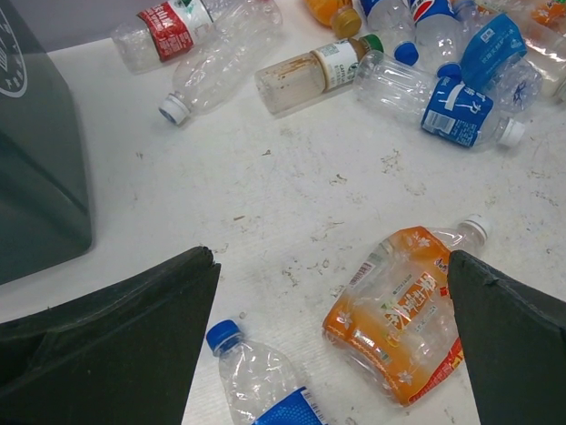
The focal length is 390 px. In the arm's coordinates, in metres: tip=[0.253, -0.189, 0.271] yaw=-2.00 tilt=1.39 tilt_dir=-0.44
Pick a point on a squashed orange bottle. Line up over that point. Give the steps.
Squashed orange bottle: at (401, 316)
Where the gripper would land: (327, 358)
Offset right in the picture ≈ 0.062 m
Offset up in the picture ≈ 0.027 m
Picture right, in the arm's axes = (cos(yaw), sin(yaw)) = (cos(-2.00), sin(-2.00)) = (-0.416, -0.909)
Picture up, in the arm's axes = (-sin(yaw), cos(yaw)) = (0.909, -0.416)
Move = offset right × picture right + offset up × picture up = 0.062 × (-0.416, -0.909) + 0.027 × (0.909, -0.416) = (-0.001, -0.068) m
New position = tip + move = (0.253, -0.189) + (-0.001, -0.068) = (0.252, -0.257) m
Distance to move = √((-0.001)² + (-0.068)²) = 0.068 m
Lined up already (within 0.02 m)? 0.068 ≥ 0.02, so no
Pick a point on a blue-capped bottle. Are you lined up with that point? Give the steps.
Blue-capped bottle: at (255, 379)
Where the gripper would land: (327, 358)
Offset right in the picture ≈ -0.061 m
Offset up in the picture ≈ -0.023 m
Picture right, in the arm's axes = (cos(yaw), sin(yaw)) = (cos(-2.00), sin(-2.00)) = (-0.416, -0.909)
Picture up, in the arm's axes = (-sin(yaw), cos(yaw)) = (0.909, -0.416)
Move = offset right × picture right + offset up × picture up = -0.061 × (-0.416, -0.909) + (-0.023) × (0.909, -0.416) = (0.004, 0.065) m
New position = tip + move = (0.253, -0.189) + (0.004, 0.065) = (0.257, -0.124) m
Distance to move = √(0.004² + 0.065²) = 0.065 m
Lined up (within 0.02 m)? 0.065 ≥ 0.02, so no
